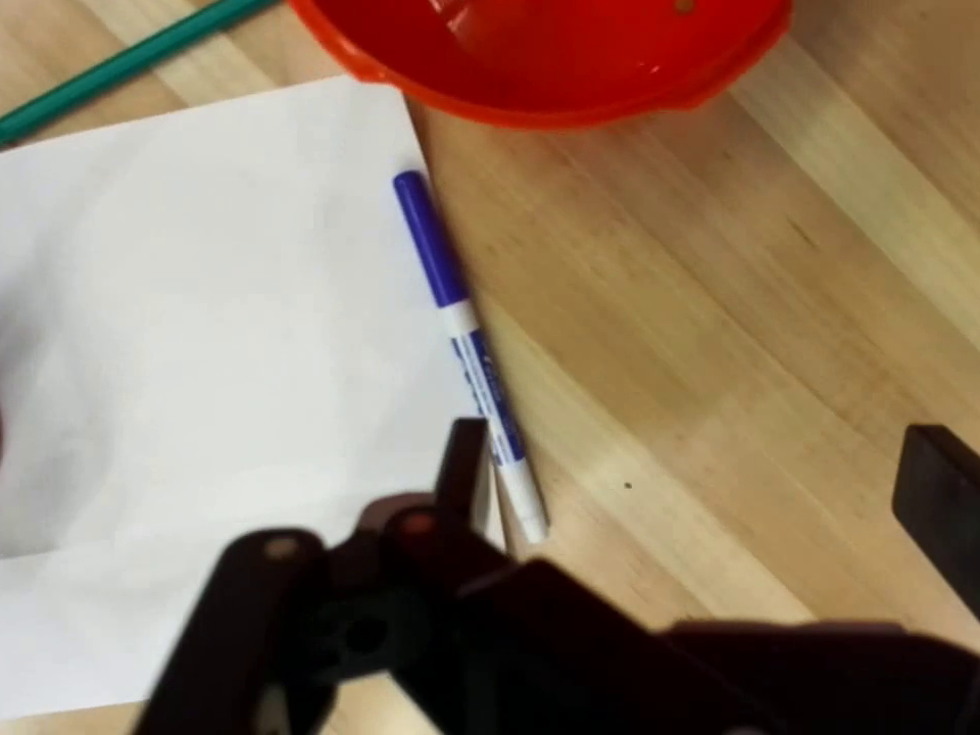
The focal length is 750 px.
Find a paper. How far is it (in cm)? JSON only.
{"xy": [223, 337], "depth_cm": 27.5}
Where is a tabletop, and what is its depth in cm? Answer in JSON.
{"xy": [783, 307], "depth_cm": 26.2}
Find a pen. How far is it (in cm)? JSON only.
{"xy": [474, 356], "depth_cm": 26.2}
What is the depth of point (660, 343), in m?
0.267
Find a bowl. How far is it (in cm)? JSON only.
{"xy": [558, 61], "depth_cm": 25.1}
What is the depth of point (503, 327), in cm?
26.9
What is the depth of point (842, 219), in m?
0.256
